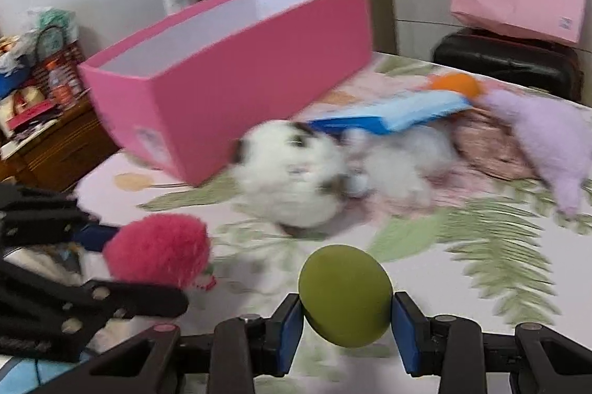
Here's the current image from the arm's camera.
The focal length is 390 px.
Given the lilac plush toy, is the olive-green egg-shaped sponge left or right of it in the image?
left

If the lilac plush toy were pushed to the olive-green egg-shaped sponge, would it move closer to the viewer or farther from the viewer?
closer

Going from the panda plush near (288, 169) to the pink cardboard box near (253, 53), what are the camera-frame left/right, up/down and forward/back distances? [m] Use signs: + is right and down and forward.
-0.046, -0.114, 0.086

Up or down in the image: which way must the olive-green egg-shaped sponge move to reach the lilac plush toy?
up

Does the panda plush have a width larger than 0.03 m?
Yes

